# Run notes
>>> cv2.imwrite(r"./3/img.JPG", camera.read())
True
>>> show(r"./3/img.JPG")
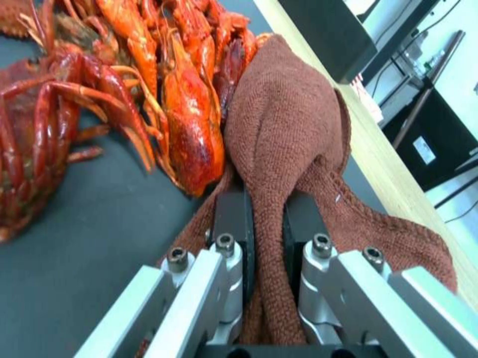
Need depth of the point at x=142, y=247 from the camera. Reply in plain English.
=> About 109 mm.
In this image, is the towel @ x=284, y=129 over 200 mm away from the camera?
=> no
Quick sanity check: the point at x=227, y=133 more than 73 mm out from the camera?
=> yes
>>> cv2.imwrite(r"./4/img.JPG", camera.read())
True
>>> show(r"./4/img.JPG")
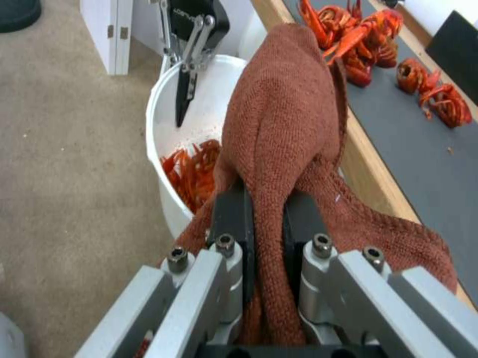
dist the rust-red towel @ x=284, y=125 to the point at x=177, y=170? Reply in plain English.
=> Estimated: 219 mm.
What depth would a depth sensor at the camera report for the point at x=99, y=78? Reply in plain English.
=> Maybe 1153 mm.
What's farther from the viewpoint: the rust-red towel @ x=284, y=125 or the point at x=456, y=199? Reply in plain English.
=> The point at x=456, y=199, by depth.
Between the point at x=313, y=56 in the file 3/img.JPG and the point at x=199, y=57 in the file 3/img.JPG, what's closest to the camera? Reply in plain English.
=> The point at x=199, y=57 in the file 3/img.JPG sits closer.
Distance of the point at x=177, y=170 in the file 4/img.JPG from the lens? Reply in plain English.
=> Somewhere near 311 mm.
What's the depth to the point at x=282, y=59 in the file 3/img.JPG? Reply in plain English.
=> Looks like 155 mm.
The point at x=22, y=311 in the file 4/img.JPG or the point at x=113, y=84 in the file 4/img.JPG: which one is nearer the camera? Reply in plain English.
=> the point at x=22, y=311 in the file 4/img.JPG
